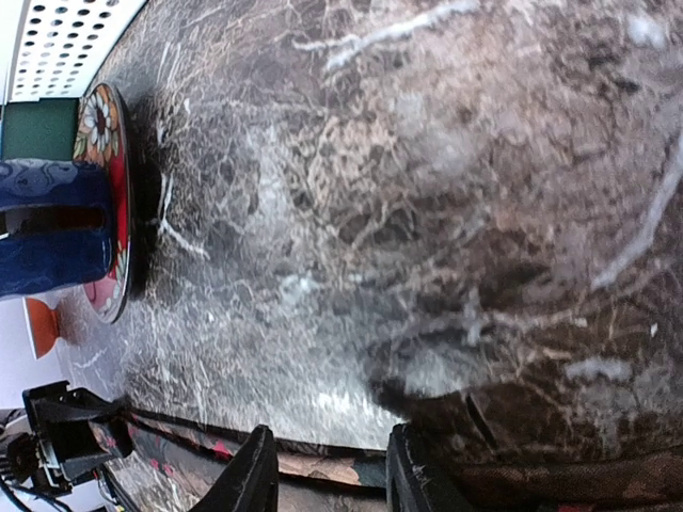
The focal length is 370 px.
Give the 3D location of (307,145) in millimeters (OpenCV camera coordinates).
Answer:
(-7, -33, 105)

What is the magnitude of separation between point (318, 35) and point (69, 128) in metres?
0.333

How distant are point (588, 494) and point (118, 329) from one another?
29.3 cm

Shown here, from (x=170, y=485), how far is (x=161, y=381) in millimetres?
119

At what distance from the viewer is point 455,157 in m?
0.078

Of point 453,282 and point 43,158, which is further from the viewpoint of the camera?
point 43,158

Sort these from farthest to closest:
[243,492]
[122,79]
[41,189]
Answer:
[122,79]
[41,189]
[243,492]

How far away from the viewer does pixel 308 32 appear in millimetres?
100

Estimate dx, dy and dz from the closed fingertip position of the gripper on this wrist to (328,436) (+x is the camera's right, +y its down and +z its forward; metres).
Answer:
(-0.002, 0.009, 0.020)

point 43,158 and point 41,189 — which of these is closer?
point 41,189

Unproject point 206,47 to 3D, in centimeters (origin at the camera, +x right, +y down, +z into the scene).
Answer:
(-5.5, -9.2, 13.6)

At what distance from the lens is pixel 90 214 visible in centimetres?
17.1

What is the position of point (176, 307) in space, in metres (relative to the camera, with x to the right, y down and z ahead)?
(-0.078, 0.026, 0.171)

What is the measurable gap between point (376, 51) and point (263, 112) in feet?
0.153

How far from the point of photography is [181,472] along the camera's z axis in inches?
7.67

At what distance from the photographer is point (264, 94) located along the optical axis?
0.115m

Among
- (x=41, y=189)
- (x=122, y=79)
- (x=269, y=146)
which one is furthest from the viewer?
(x=122, y=79)

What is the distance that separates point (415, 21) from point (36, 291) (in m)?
0.239

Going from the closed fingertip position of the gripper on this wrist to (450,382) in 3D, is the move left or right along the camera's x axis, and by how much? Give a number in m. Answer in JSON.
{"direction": "right", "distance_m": 0.029}

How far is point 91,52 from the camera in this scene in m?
0.212

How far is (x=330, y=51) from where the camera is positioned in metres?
0.096

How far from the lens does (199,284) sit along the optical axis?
15.4 cm

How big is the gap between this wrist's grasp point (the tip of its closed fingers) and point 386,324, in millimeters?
37

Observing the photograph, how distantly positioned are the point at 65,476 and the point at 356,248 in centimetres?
35.4

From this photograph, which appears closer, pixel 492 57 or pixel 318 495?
pixel 492 57

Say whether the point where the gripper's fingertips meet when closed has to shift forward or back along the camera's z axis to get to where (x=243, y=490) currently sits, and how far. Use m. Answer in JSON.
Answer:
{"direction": "back", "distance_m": 0.031}

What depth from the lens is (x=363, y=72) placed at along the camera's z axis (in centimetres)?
9.0
